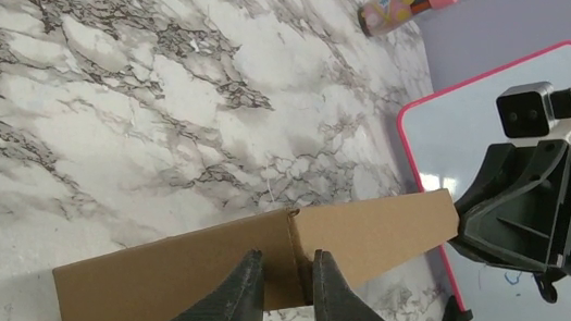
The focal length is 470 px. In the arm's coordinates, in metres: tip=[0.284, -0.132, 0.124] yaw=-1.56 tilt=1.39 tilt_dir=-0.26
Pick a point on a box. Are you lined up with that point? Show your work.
Box: pixel (126, 288)
Where the gripper would land, going straight down: (167, 281)
Gap right in the picture ≈ -0.002 m
Gap up in the picture ≈ 0.000 m
Picture right, in the arm's axes = (cos(yaw), sin(yaw)) = (cos(-1.56), sin(-1.56)) = (0.011, -1.000)
Picture up, in the arm's axes = (-sin(yaw), cos(yaw)) = (1.000, 0.011)
Move = gap right × picture right + gap up × picture up = -0.002 × (0.011, -1.000) + 0.000 × (1.000, 0.011) = (0.000, 0.002) m
New position = tip + move = (0.284, -0.132) + (0.000, 0.002) = (0.284, -0.130) m
Length of the move = √(0.000² + 0.002²) = 0.002 m
Lined up (within 0.02 m)? 0.002 < 0.02, so yes
